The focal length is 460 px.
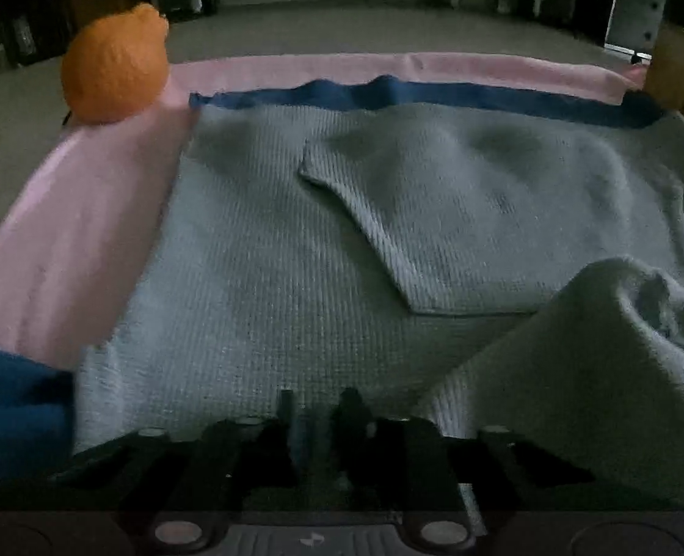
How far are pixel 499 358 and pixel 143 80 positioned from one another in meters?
0.328

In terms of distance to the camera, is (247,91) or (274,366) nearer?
(274,366)

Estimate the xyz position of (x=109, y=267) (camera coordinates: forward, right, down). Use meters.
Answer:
(0.221, -0.125, -0.006)

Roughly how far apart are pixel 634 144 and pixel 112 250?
1.273 feet

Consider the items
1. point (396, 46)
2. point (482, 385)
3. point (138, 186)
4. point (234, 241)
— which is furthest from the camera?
point (396, 46)

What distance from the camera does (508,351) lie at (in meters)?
0.169

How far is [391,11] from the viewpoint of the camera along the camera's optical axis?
179.4 centimetres

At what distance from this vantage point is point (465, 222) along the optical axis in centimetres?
23.6

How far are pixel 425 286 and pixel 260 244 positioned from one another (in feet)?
0.278

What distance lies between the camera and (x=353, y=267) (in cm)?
21.5

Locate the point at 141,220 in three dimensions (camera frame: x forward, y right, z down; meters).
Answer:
(0.247, -0.118, -0.035)

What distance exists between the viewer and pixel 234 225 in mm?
234

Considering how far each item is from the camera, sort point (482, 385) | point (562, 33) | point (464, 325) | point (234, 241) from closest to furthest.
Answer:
point (482, 385)
point (464, 325)
point (234, 241)
point (562, 33)

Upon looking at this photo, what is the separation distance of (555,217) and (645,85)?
261 mm

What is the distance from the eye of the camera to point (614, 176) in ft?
0.881

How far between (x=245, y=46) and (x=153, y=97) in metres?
1.376

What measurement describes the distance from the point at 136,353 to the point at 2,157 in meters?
1.420

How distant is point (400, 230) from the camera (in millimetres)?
230

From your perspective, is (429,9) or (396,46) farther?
(429,9)

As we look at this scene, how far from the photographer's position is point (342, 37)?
1536mm

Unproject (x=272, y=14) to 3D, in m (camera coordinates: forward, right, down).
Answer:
(1.774, -0.297, -1.193)

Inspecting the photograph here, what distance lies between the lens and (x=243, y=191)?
0.251 metres

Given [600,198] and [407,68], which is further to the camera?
[407,68]
